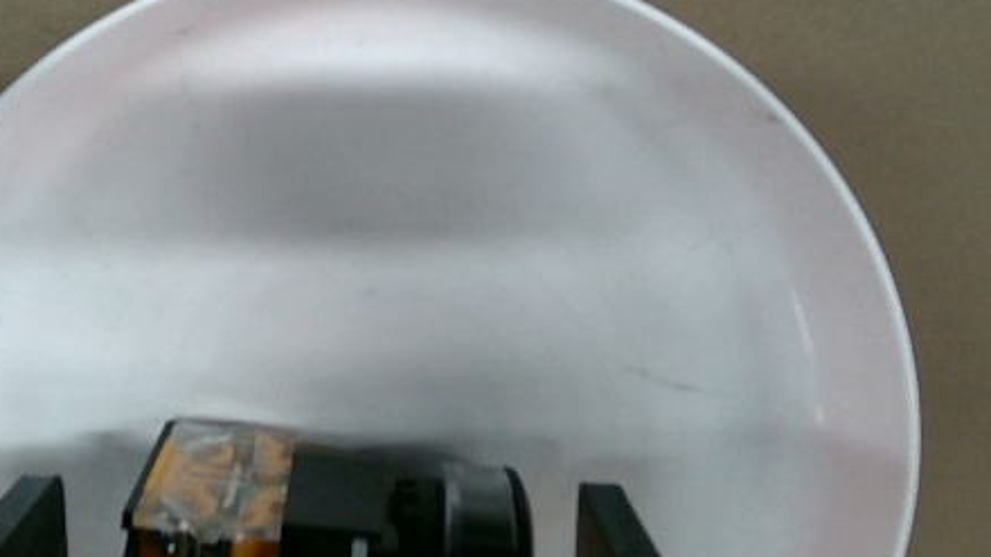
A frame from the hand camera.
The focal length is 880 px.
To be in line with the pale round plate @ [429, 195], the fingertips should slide 0.7 in to the right.
